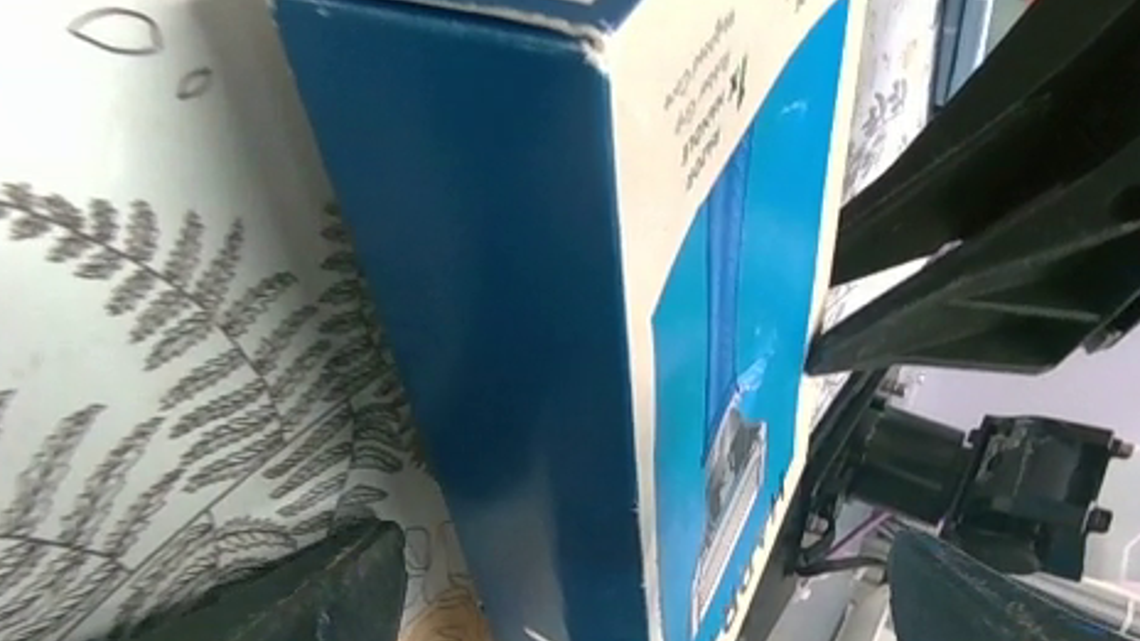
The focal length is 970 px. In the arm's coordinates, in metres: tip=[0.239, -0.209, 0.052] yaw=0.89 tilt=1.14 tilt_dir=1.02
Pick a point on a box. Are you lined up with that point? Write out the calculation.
Box: at (576, 52)
Going straight down, the gripper lands at: (642, 547)
Error right in the picture ≈ -0.016 m
Error up in the picture ≈ 0.083 m
Picture right, in the arm's axes = (cos(yaw), sin(yaw)) = (cos(0.89), sin(0.89)) = (0.629, 0.777)
Picture up, in the arm's axes = (-sin(yaw), cos(yaw)) = (-0.777, 0.629)
Move = error right * picture right + error up * picture up = -0.016 * (0.629, 0.777) + 0.083 * (-0.777, 0.629) = (-0.075, 0.040) m
Target = tip + move = (0.239, -0.209) + (-0.075, 0.040) = (0.164, -0.169) m
Distance to move = sqrt((-0.075)^2 + 0.040^2) = 0.085 m
Lined up (within 0.02 m)? 0.085 >= 0.02, so no
